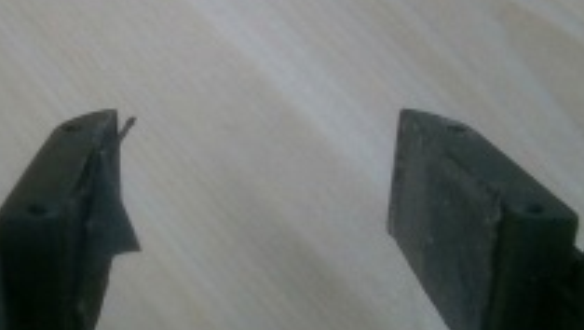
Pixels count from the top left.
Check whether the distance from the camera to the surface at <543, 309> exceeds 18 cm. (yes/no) No.
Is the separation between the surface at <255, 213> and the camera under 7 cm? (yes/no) No.
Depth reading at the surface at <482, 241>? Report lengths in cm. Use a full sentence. The surface at <482, 241> lies at roughly 8.2 cm from the camera.
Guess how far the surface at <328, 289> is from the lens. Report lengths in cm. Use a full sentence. The z-distance from the camera to the surface at <328, 289> is 16.2 cm.
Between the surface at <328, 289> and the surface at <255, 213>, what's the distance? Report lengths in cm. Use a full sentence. The actual distance between the surface at <328, 289> and the surface at <255, 213> is close to 2.7 cm.
